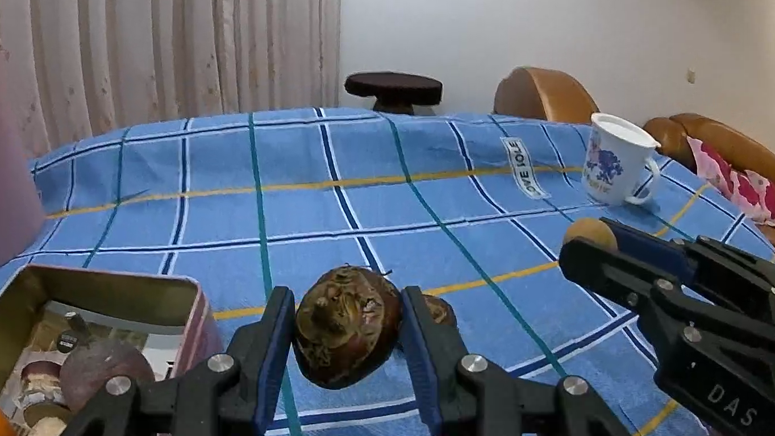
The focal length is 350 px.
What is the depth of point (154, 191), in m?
0.326
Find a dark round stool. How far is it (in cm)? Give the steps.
Position in the image: (395, 90)
Opposite edges: (344, 87), (441, 97)
Apparent size = √((441 - 344)² + (97 - 87)²) = 98 px
Physical size ≈ 59.4 cm
Depth = focal length × physical size / apparent size = 350 × 59.4 / 98 = 212.1 cm
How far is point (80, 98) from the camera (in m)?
0.762
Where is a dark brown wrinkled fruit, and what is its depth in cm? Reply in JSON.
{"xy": [347, 318], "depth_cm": 10.4}
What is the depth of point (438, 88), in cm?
197.9
